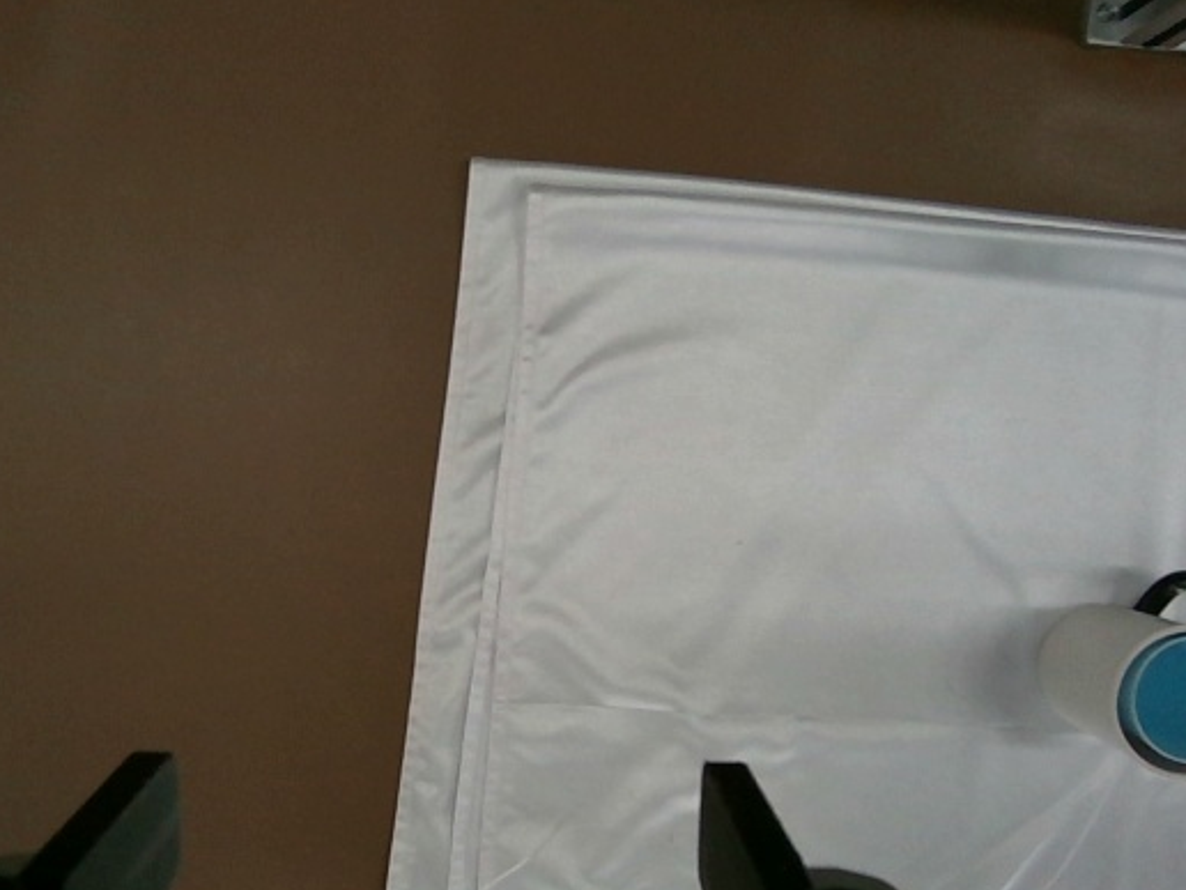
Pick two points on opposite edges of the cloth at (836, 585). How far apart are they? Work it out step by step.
Actual size ≈ 49.3 cm
Endpoints: (426, 585), (1143, 585)
Apparent size = 1143 - 426 = 717 px
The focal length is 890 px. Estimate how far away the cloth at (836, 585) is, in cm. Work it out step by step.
Depth = focal length × actual size / apparent size = 890 × 49.3 / 717 = 61.2 cm
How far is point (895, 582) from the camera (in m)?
0.610
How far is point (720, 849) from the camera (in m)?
0.135
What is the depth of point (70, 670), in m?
0.629
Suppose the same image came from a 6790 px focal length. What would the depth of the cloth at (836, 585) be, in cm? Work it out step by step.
Depth = focal length × actual size / apparent size = 6790 × 49.3 / 717 = 466.9 cm
